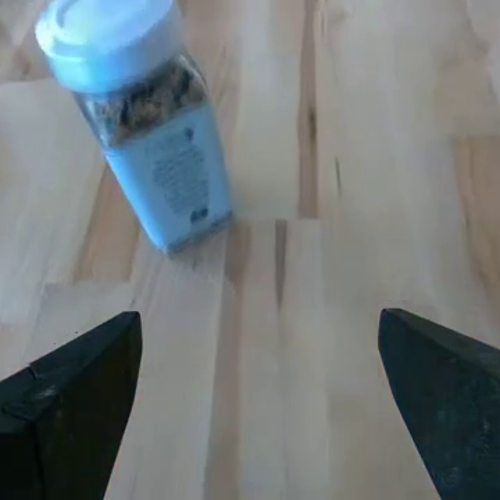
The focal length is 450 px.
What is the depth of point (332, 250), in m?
0.20
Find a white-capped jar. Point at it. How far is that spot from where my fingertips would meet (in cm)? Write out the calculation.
Where the fingertips would meet: pixel (255, 333), depth ≈ 11.0 cm
White-capped jar: pixel (110, 40), depth ≈ 12.9 cm
Forward = object depth − fingertip depth = 12.9 − 11.0 = 1.9 cm
Right of the fingertips ≈ -4.0 cm
Down from the fingertips ≈ -8.1 cm
Straight-line distance = √(forward² + right² + down²) = √(1.9² + (-4.0)² + (-8.1)²) = 9.2 cm
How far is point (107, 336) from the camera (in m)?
0.09
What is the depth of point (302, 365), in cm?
17.7
